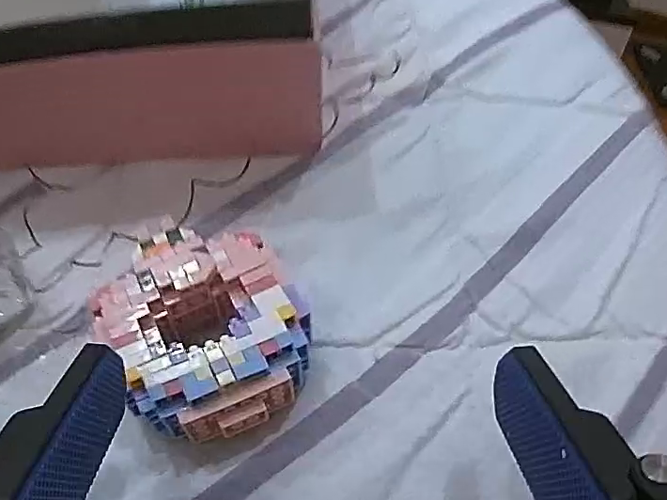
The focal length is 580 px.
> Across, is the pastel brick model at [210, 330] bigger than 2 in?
No.
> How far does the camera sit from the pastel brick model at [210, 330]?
4.3 in.
